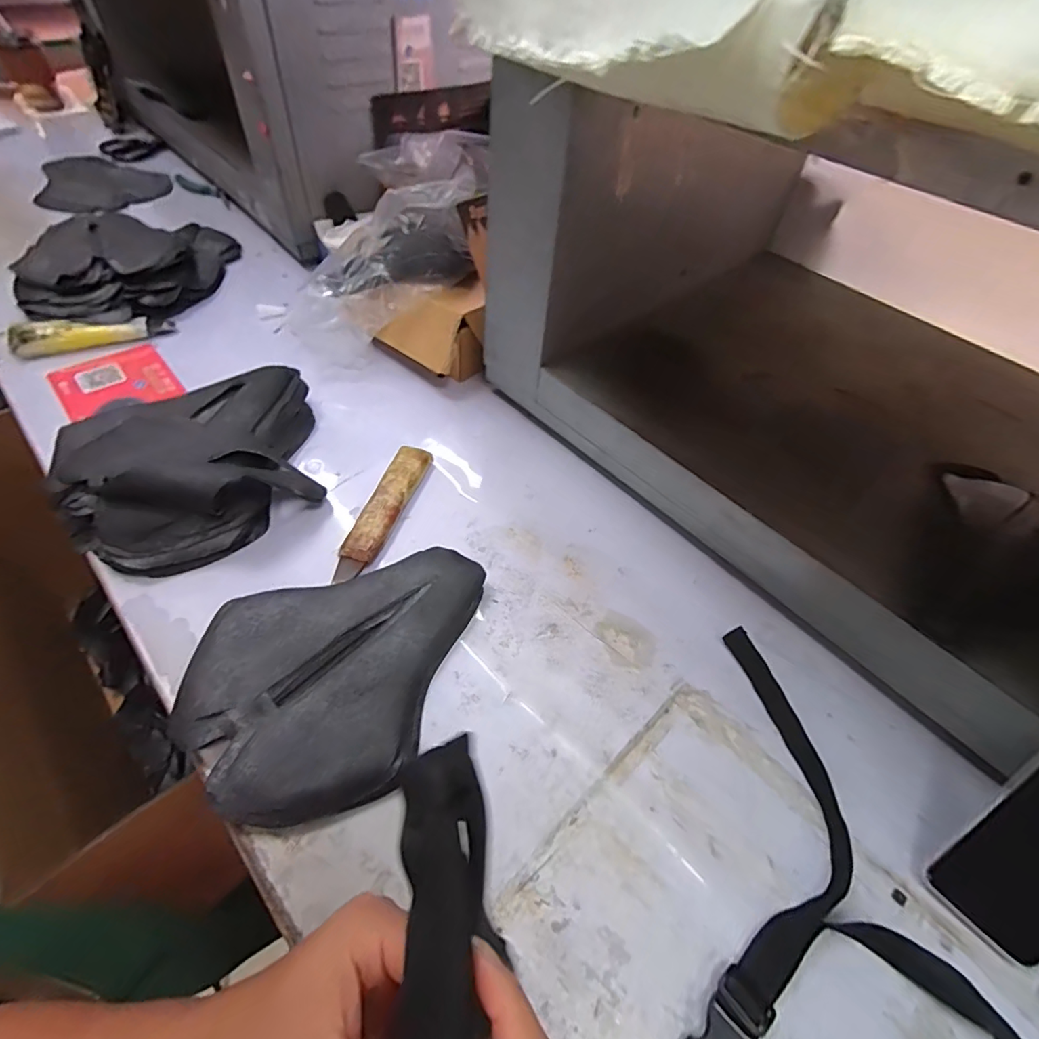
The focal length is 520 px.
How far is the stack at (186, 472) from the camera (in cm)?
52.7
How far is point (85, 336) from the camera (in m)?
0.638
